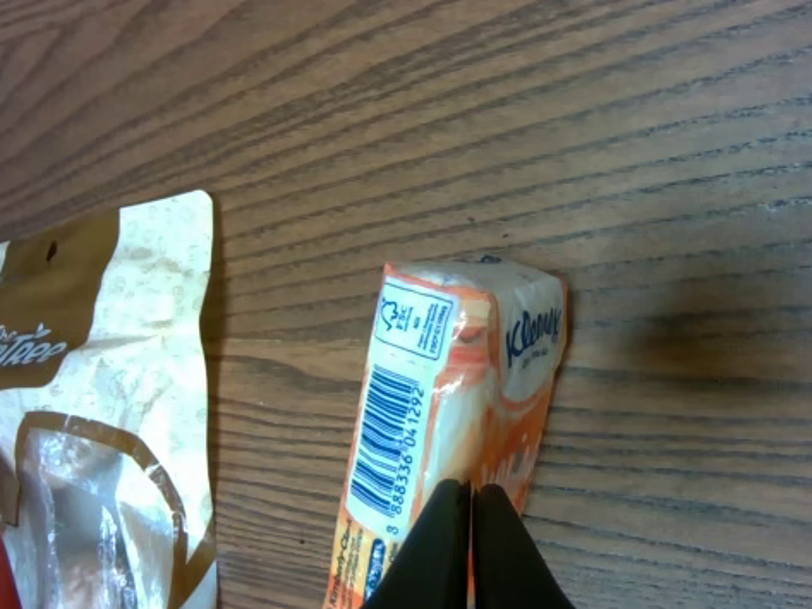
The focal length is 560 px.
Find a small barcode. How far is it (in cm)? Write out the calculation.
Position in the image: (390, 393)
Opposite edges: (374, 508), (395, 372)
Size in pixels = √((395 - 374)² + (508 - 372)²) = 138 px
Real size ≈ 2.5 cm
Depth = focal length · real size / size in pixels = 560 · 2.5 / 138 = 10.1 cm
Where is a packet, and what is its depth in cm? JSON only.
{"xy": [71, 362], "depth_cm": 17.4}
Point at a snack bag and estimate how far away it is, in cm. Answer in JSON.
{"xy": [467, 340], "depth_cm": 9.5}
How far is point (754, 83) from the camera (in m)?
0.124
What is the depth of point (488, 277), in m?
0.108
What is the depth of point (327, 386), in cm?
16.9
